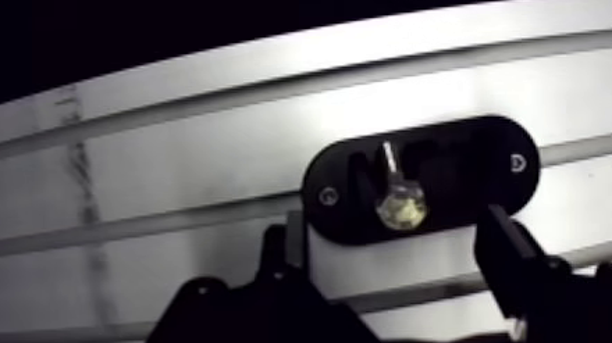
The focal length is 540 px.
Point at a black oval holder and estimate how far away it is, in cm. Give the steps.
Pixel: (468, 170)
Edge pixels: (303, 201), (540, 160)
Span in pixels = √((540 − 303)² + (201 − 160)²) = 241 px
True span ≈ 10.3 cm
Depth = focal length × true span ÷ span in pixels = 540 × 10.3 ÷ 241 = 23.1 cm
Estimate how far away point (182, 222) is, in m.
0.242
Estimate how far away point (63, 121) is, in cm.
24.3
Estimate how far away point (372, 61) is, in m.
0.232
